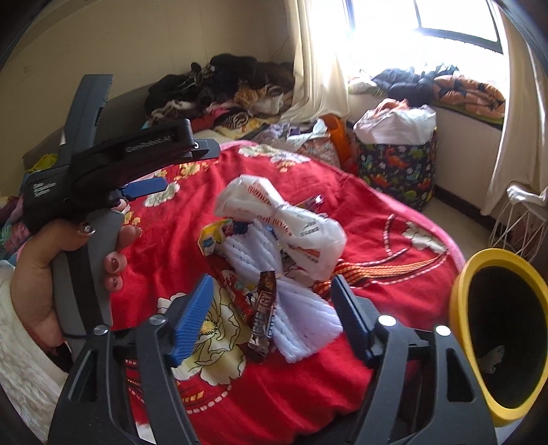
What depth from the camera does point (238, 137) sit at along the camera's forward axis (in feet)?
5.090

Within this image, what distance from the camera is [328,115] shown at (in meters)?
1.438

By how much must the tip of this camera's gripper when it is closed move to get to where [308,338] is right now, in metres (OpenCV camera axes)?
(0.029, 0.060, 0.028)

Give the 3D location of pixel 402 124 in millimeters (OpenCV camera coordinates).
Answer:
(647, -502, 812)

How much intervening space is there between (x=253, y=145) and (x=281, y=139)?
61.8 cm

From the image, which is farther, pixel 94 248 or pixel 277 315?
pixel 277 315

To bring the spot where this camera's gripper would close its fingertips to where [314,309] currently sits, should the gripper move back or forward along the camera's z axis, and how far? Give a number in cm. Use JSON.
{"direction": "forward", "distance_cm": 3.7}

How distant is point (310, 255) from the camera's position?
19.9 centimetres

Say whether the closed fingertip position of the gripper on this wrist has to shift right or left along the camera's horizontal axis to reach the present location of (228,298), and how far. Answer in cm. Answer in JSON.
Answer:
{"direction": "left", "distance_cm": 4.7}

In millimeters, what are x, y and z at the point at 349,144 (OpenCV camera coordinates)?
(621, -652, 1544)

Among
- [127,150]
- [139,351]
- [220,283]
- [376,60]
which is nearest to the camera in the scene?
[139,351]

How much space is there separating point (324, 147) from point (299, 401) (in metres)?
1.474

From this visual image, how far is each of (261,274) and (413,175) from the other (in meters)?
1.109

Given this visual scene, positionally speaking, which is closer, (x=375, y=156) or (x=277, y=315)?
(x=277, y=315)

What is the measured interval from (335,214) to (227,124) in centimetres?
148.8

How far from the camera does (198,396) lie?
128mm

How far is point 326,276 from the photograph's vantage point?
0.200 meters

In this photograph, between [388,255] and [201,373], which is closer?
[201,373]

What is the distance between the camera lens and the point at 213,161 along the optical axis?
621mm

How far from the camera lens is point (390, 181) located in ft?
3.379

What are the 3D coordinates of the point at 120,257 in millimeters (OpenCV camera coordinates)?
(-111, 24, 122)

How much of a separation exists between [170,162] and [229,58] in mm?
1861

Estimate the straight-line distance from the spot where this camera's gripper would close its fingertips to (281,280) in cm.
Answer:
6.6

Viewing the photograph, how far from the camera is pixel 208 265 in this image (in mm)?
246

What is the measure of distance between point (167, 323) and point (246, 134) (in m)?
1.697

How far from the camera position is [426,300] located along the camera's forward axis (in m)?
0.186

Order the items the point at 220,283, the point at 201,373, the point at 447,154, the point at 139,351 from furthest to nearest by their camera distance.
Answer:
the point at 447,154 → the point at 220,283 → the point at 201,373 → the point at 139,351
